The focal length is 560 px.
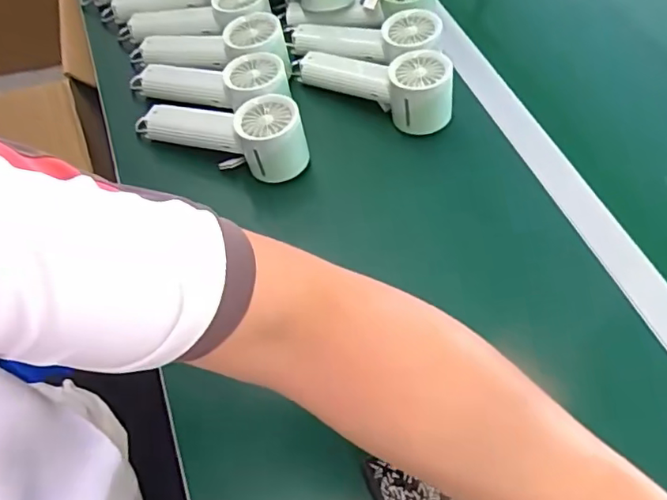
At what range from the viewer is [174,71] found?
624 millimetres

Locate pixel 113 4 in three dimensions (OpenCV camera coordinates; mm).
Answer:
(-275, -306, 695)

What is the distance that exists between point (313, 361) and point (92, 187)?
0.144 meters

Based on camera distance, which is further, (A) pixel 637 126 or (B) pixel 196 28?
(A) pixel 637 126

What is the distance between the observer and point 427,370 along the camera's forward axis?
29.9 cm

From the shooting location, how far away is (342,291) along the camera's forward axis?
30.7 cm

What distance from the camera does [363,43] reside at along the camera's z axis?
0.630m

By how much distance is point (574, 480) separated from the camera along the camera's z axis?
0.281m

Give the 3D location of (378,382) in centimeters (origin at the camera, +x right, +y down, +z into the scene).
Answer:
(2.5, 7.3, 30.6)

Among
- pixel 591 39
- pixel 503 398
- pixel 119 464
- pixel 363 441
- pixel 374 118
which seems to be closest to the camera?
pixel 503 398

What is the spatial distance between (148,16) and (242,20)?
0.137 meters

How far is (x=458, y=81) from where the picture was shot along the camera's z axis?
0.603m

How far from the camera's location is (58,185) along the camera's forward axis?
9.71 inches

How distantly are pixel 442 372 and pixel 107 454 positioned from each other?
262mm

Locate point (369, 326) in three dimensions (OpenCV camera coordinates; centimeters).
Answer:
(1.9, 4.1, 30.1)

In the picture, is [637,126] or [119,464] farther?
[637,126]

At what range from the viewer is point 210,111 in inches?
22.89

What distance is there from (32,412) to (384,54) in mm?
467

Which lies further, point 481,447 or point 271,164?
point 271,164

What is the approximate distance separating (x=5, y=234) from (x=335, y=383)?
178 mm

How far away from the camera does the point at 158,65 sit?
62.9 cm

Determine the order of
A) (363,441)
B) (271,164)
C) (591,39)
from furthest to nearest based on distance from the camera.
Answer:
(591,39) → (271,164) → (363,441)

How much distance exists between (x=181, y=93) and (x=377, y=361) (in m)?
0.428
